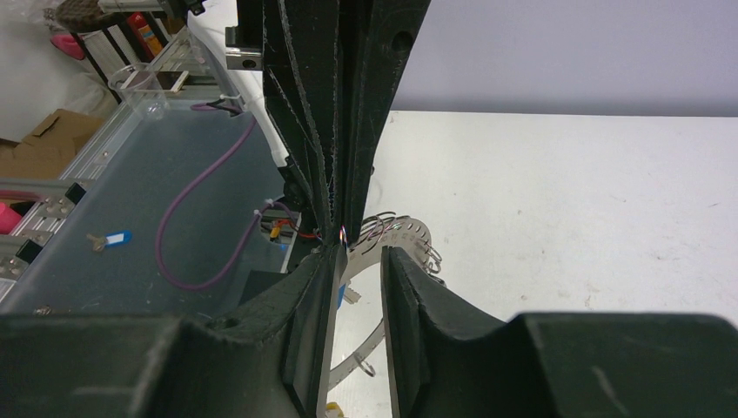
1. Between the surface at column 442, row 124 and the surface at column 115, row 277, what's the distance? Reply in plain English.
They're about 59.3 centimeters apart.
2. How much distance separates the camera from the surface at column 80, row 255? Reply in plain English.
Estimated at 59.6 centimeters.
3. How far is the surface at column 615, row 45 from where the picture was taken? Reply in plain English.
Somewhere near 58.4 centimeters.
